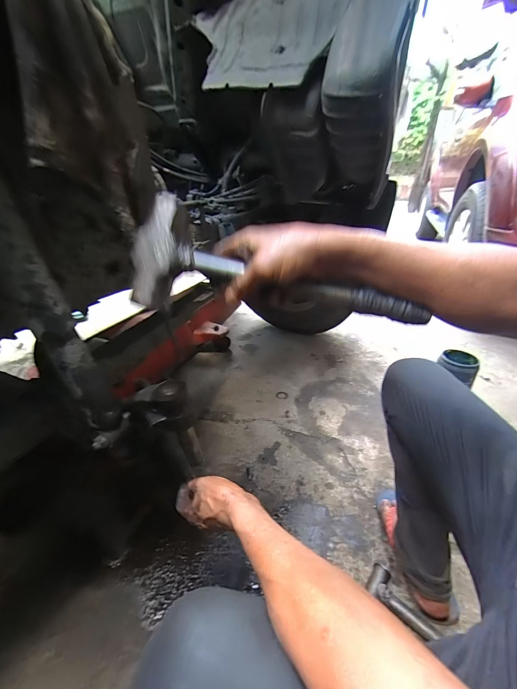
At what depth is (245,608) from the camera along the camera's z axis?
0.27 m

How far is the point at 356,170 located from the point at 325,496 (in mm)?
817

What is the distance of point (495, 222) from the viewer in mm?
1440

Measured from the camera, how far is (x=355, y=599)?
0.25 m

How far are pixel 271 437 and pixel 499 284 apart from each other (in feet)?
2.71

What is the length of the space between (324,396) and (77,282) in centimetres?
92.6

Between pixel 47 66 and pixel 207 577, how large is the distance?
87.0cm

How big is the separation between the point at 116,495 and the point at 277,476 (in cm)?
42.3

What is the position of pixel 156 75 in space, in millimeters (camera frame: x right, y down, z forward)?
(-302, -796, 900)

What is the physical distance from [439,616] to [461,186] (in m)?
2.17

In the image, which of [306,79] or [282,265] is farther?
[306,79]

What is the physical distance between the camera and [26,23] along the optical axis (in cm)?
28.3

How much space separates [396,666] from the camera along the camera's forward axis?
0.20m

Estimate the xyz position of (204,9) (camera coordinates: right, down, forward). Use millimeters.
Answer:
(-114, -700, 635)

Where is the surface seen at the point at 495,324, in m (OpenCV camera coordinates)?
(0.249, -0.021, 0.319)

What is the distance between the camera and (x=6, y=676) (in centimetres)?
53.1

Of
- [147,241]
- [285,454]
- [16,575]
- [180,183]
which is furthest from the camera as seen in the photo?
[180,183]

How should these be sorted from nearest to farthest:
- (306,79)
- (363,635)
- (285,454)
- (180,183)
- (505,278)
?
(363,635) → (505,278) → (306,79) → (285,454) → (180,183)

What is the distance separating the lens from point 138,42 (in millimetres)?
839

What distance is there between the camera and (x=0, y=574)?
0.65 m

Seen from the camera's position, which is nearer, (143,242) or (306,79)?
(143,242)

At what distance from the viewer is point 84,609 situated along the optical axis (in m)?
0.61

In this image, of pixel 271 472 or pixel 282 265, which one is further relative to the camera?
pixel 271 472
